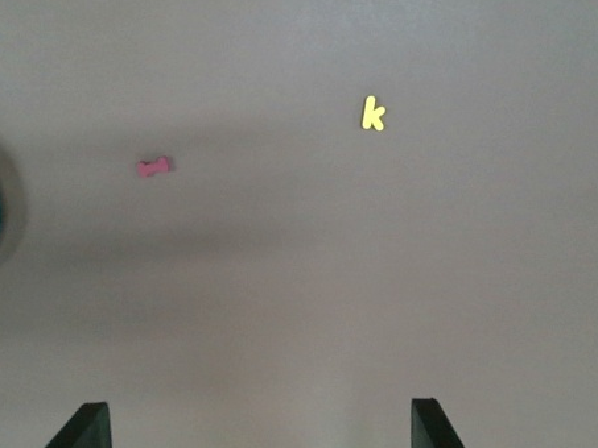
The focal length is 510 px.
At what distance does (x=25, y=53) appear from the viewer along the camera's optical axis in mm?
499

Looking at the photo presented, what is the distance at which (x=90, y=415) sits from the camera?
137 millimetres

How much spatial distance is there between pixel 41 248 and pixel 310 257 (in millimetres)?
300

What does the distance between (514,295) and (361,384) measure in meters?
0.212

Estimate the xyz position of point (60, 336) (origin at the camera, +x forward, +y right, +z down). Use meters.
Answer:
(0.597, -0.281, 0.133)

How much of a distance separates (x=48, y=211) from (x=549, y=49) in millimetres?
553

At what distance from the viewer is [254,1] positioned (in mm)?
493

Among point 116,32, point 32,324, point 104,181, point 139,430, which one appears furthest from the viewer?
point 139,430

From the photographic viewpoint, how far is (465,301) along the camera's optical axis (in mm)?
602

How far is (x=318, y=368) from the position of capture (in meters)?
0.623

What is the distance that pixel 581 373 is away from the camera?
63.9 cm

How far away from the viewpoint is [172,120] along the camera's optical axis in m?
0.525

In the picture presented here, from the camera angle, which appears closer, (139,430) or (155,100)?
(155,100)

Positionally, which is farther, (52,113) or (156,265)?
(156,265)

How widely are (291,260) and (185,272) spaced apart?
0.394ft

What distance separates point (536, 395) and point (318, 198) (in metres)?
0.385

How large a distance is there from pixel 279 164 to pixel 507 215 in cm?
26.1

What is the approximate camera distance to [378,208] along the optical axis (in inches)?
22.15

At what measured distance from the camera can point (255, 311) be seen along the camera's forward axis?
0.596 meters

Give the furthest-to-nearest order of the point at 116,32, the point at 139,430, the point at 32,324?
the point at 139,430 → the point at 32,324 → the point at 116,32

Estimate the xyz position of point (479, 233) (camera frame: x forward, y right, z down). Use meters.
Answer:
(0.576, 0.204, 0.011)

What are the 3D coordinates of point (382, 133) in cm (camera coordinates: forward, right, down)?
(53.7, 8.7, -9.5)

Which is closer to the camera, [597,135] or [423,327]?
[597,135]
